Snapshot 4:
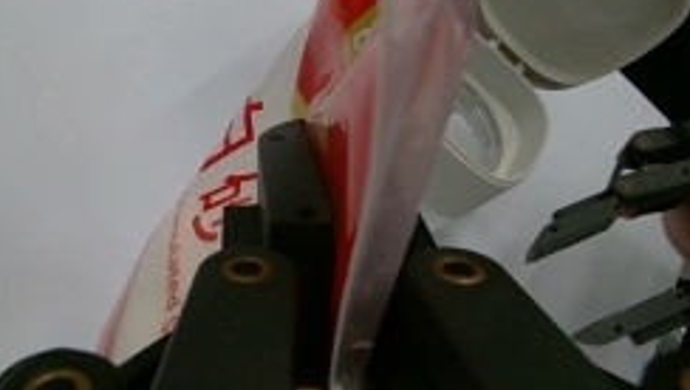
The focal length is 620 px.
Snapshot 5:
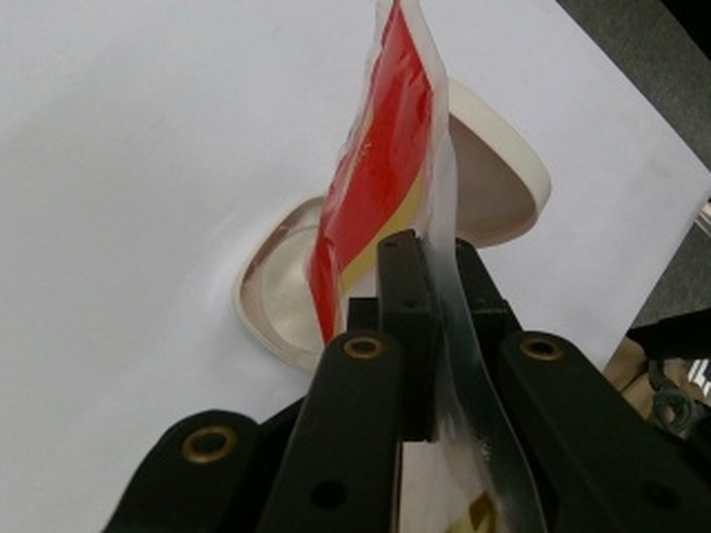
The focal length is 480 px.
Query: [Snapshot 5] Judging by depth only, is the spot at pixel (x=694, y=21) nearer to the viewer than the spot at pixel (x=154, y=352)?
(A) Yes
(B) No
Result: B
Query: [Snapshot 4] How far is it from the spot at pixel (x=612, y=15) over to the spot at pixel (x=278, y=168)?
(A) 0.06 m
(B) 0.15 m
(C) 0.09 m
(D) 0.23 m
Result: D
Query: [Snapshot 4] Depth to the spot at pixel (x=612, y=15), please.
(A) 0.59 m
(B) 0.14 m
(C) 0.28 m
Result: C
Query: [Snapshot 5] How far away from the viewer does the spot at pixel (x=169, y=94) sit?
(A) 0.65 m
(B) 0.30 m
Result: B
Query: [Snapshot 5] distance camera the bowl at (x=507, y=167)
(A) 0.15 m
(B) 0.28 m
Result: A
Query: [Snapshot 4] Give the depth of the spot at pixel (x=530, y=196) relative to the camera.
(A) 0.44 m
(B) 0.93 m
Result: A
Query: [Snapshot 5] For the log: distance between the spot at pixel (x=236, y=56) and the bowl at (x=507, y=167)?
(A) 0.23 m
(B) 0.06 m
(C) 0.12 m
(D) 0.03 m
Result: A
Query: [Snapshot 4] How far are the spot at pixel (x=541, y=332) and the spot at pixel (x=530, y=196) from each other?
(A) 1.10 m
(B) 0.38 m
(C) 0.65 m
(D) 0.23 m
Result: B
